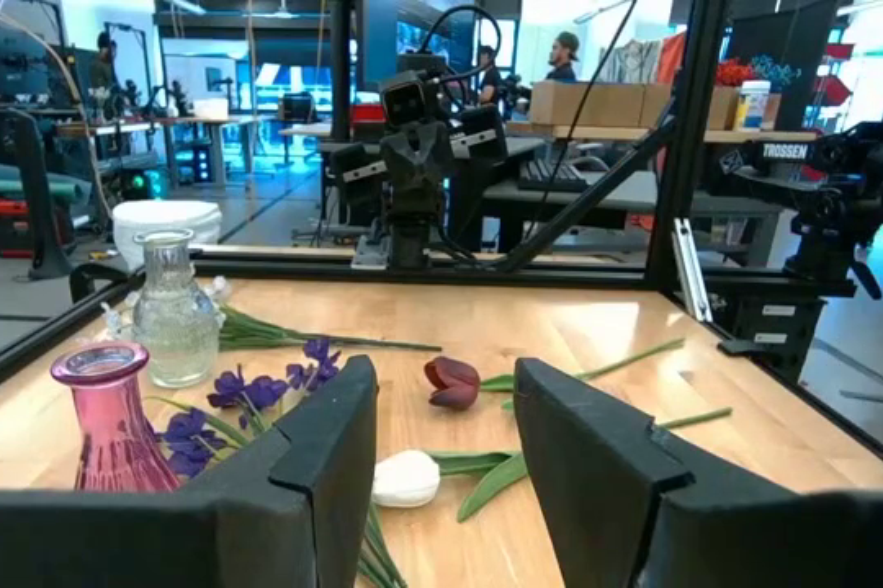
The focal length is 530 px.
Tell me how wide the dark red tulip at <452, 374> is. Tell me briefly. That'd be about 4.4 cm.
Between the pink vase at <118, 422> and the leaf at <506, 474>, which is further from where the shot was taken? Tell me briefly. That's the leaf.
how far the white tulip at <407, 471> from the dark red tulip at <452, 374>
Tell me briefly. My estimate is 12.5 cm.
